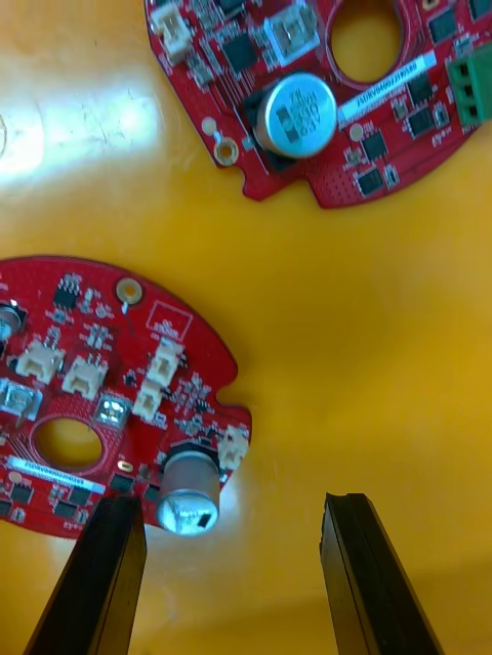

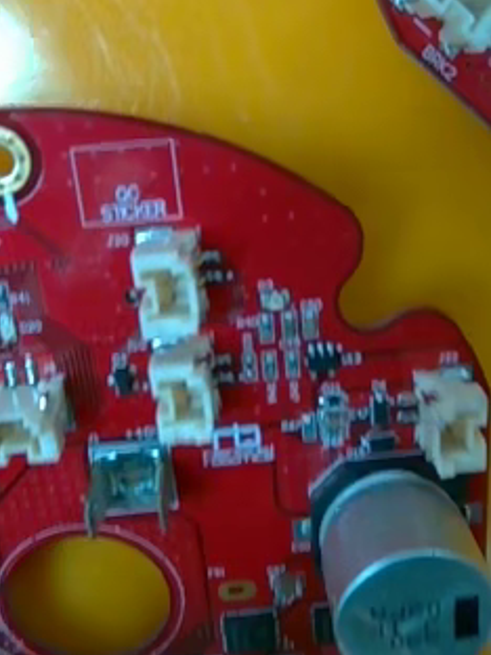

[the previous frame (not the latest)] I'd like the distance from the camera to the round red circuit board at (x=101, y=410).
approximately 0.106 metres
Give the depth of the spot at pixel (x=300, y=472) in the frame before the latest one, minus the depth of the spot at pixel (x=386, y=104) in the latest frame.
0.041 metres
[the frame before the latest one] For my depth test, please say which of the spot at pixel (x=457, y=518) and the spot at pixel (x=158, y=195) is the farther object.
the spot at pixel (x=457, y=518)
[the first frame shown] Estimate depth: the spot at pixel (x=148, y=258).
approximately 0.108 metres
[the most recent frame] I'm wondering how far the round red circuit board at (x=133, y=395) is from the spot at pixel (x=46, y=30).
approximately 0.039 metres
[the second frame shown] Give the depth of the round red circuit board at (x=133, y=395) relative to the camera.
approximately 0.085 metres
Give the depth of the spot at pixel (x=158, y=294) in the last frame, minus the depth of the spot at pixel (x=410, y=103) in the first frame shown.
-0.025 metres
